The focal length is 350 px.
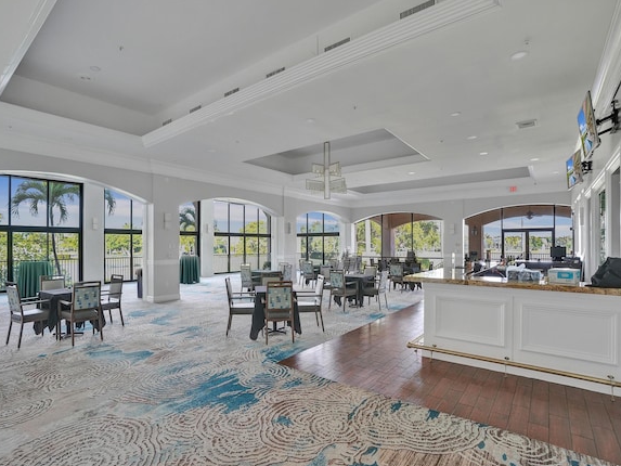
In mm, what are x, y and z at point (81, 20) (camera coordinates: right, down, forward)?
(-2624, -2439, 3958)

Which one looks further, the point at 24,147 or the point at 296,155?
the point at 296,155

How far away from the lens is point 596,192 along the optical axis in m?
5.86

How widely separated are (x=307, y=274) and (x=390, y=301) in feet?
9.78

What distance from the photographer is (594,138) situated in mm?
3587

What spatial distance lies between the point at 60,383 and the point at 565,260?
9.69 metres

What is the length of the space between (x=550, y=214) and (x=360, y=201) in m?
7.05

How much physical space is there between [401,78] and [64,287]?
618 centimetres

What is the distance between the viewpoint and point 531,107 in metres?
5.13

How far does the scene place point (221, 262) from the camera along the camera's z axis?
1569cm

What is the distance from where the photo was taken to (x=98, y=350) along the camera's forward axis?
14.8 feet

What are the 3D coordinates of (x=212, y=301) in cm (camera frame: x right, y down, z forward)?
(-236, 166, 830)

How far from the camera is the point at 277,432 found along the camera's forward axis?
2570 millimetres

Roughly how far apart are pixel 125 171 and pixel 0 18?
499cm

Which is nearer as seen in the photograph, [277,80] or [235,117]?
[277,80]

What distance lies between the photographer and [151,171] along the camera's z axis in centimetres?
825

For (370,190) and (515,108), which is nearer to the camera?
(515,108)

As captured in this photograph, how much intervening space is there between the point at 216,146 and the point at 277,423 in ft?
18.4

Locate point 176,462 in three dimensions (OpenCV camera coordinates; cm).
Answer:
(-88, 150, 222)

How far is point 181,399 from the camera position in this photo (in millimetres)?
3101

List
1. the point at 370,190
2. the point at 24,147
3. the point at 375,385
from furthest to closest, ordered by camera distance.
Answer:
the point at 370,190 > the point at 24,147 > the point at 375,385

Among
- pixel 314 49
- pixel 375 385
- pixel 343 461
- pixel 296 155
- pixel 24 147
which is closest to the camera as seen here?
pixel 343 461

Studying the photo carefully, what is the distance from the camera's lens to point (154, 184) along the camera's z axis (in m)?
8.33
